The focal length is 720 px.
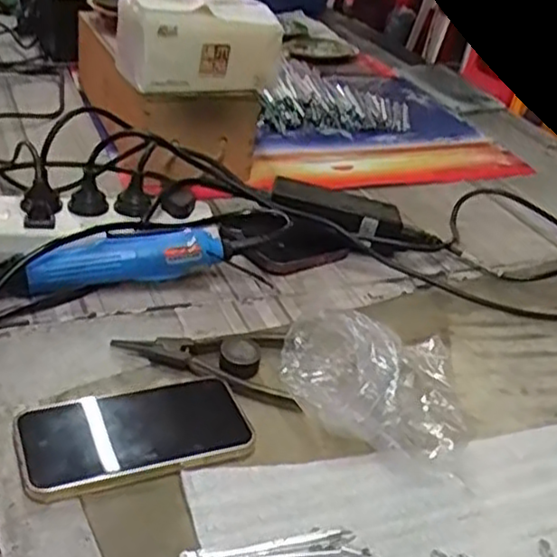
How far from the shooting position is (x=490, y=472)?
0.481 metres

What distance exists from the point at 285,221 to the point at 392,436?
23.2cm

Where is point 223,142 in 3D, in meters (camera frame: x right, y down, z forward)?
(-0.057, -0.140, 0.749)

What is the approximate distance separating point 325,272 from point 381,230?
69 millimetres

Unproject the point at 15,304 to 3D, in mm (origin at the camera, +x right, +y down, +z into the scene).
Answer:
(-201, 20, 546)

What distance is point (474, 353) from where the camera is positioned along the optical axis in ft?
1.932

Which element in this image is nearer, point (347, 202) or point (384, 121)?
point (347, 202)

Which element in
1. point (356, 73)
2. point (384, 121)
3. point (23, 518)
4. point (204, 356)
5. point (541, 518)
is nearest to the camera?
point (23, 518)

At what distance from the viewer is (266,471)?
45.1cm

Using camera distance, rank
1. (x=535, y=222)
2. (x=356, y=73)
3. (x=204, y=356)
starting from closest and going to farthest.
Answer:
(x=204, y=356) → (x=535, y=222) → (x=356, y=73)

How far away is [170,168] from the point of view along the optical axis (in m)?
0.737

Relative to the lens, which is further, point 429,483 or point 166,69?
point 166,69

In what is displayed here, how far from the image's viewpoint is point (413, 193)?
31.69 inches

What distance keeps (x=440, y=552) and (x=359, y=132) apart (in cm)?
60.9

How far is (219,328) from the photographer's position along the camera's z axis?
57.3 centimetres

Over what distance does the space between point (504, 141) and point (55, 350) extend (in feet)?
2.169

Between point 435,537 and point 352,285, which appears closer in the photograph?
point 435,537

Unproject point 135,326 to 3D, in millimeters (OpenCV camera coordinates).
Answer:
(-111, 37, 553)

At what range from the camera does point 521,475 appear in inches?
19.11

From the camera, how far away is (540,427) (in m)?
0.525

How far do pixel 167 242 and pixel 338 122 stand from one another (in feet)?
1.364

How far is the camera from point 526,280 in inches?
26.93

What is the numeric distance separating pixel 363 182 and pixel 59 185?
34.0 cm
